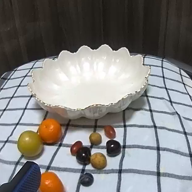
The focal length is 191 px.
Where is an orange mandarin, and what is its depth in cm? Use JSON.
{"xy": [50, 130], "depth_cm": 33.4}
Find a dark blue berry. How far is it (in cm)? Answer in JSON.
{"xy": [87, 179], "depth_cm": 27.7}
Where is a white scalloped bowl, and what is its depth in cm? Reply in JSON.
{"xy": [90, 81], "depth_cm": 50.8}
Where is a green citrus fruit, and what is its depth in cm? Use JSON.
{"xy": [30, 143], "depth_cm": 30.0}
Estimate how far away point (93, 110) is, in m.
0.34
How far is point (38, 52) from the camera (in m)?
0.76
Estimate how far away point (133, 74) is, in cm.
48.5
